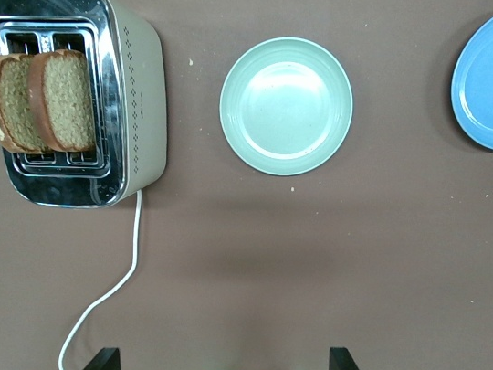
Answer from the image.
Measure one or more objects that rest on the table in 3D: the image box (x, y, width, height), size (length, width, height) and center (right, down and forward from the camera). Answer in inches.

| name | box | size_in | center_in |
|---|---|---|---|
| mint green plate | [220, 37, 132, 138] | [7.6, 7.6, 0.7] | [2.4, -4.5, 21.9] |

